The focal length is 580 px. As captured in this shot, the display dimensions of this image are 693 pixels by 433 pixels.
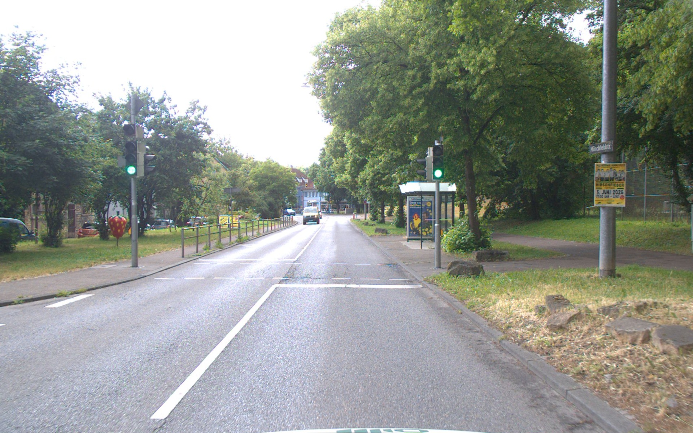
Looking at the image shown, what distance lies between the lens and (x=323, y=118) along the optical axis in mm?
20062

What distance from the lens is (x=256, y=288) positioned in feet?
40.7

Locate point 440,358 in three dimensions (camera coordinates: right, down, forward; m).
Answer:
(0.96, 1.50, 6.31)

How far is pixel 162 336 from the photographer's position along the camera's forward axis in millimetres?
7565

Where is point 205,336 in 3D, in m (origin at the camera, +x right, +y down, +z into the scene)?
(-1.87, 1.51, 7.48)

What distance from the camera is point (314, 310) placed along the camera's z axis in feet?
31.3

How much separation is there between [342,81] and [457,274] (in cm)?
788

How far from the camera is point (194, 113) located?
30.5m

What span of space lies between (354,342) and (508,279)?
19.8 feet

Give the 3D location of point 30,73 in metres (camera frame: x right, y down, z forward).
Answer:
(-10.48, -4.34, 19.01)

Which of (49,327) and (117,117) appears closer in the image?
(49,327)

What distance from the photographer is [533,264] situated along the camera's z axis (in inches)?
647

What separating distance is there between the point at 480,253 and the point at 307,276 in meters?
6.25

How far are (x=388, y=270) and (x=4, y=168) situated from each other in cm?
1110

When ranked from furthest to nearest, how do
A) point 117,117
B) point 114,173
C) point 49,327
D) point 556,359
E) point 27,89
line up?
point 117,117 → point 114,173 → point 27,89 → point 49,327 → point 556,359

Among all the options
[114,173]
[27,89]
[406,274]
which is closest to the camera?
[406,274]

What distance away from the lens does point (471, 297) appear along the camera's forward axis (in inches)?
394

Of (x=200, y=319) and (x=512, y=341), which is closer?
(x=512, y=341)

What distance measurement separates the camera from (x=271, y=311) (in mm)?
9407

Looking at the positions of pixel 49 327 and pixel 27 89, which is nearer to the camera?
pixel 49 327

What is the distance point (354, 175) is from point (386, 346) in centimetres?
3802

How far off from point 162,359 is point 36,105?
53.8 feet

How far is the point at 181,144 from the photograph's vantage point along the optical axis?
29030mm
